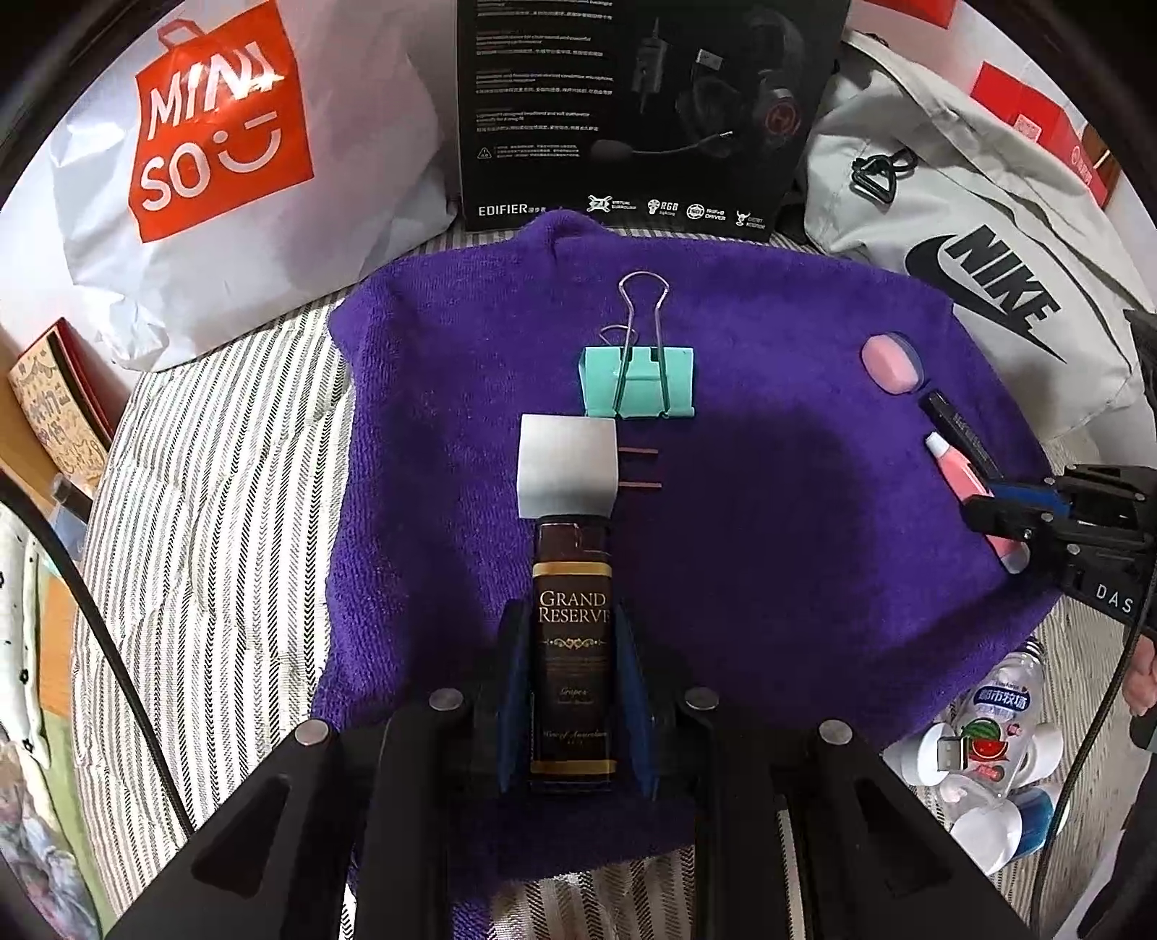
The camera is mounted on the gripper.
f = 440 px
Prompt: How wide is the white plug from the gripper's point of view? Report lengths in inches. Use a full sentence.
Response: The white plug has a width of 1.1 in.

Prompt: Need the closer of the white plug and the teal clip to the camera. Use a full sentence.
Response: In this photo, of the white plug and the teal clip, the one closer to the camera is the white plug.

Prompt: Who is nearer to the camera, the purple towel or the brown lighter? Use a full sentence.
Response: Measured from the camera, the closer of the purple towel and the brown lighter is the brown lighter.

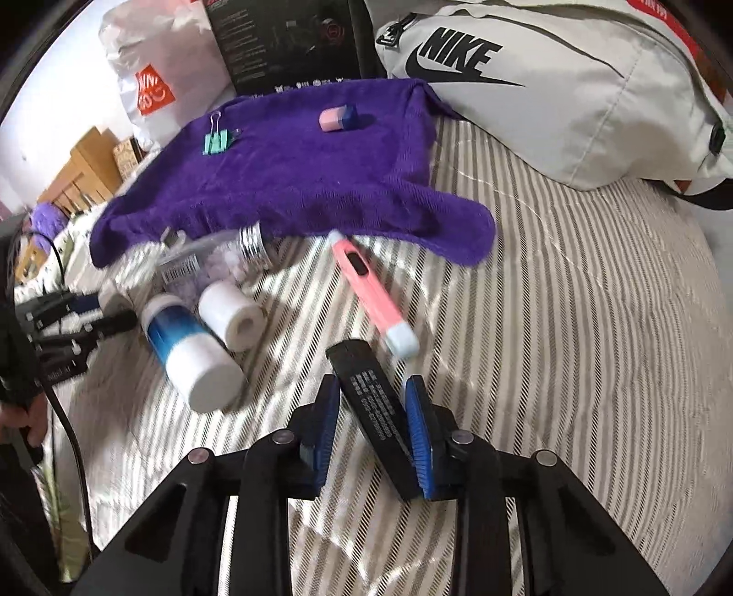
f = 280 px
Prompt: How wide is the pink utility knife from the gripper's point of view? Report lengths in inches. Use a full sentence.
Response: The pink utility knife has a width of 0.6 in.

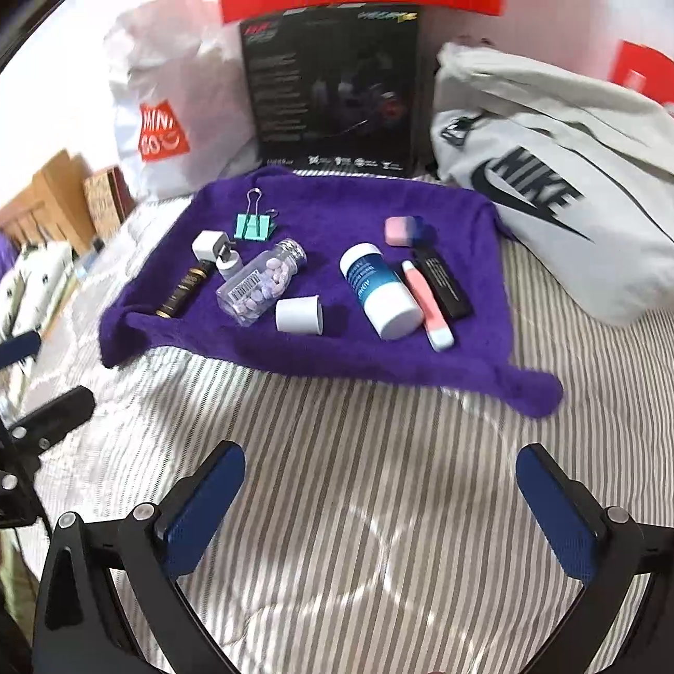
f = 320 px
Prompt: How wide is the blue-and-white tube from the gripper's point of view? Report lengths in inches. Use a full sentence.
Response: The blue-and-white tube has a width of 1.3 in.

